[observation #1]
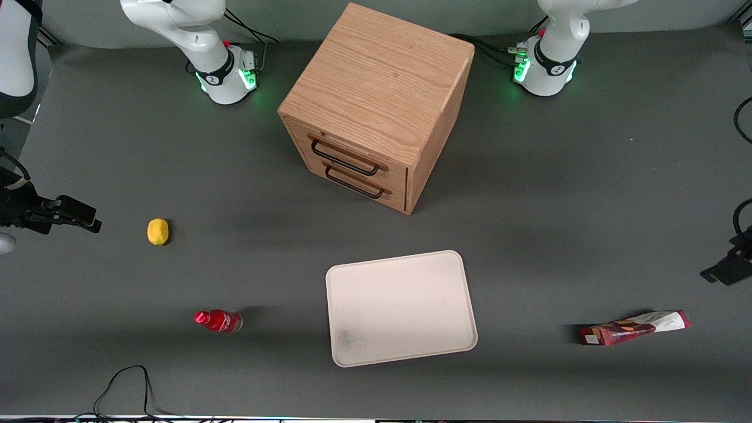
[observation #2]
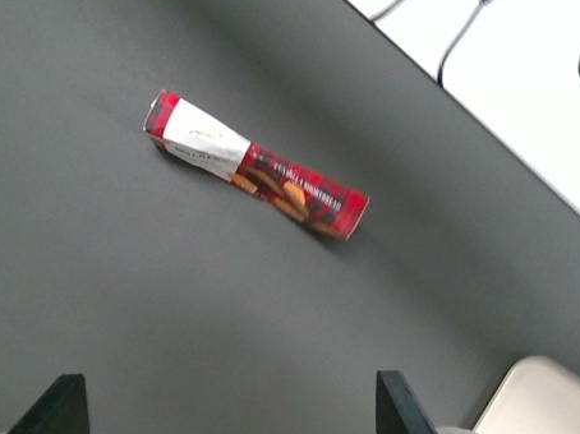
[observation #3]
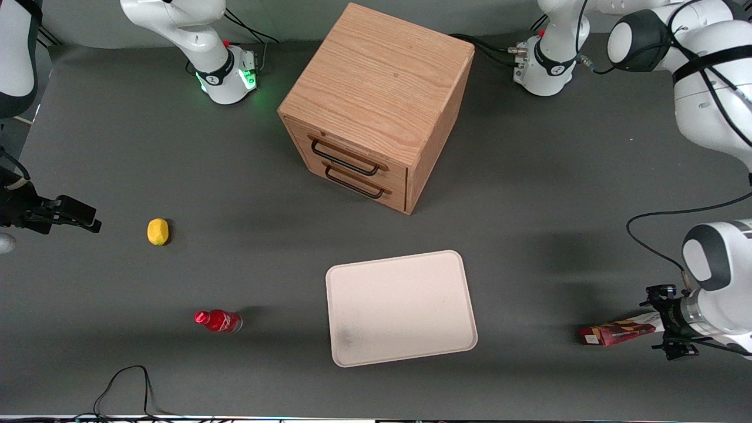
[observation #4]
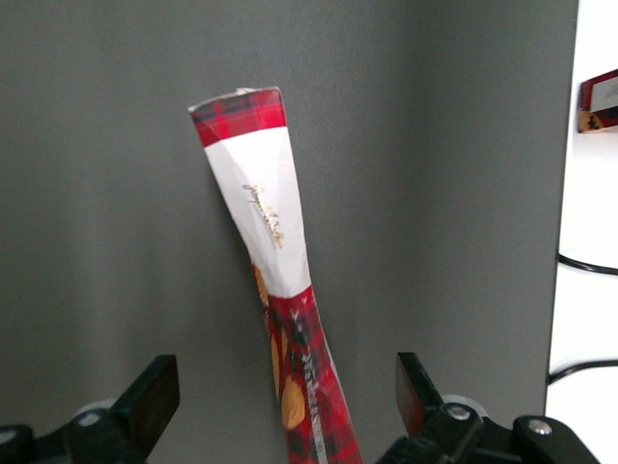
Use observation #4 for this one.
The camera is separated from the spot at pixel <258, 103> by 16.2 cm.
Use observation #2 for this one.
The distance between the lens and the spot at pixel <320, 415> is 56.1 cm.
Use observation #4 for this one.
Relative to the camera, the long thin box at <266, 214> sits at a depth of 16.1 cm.
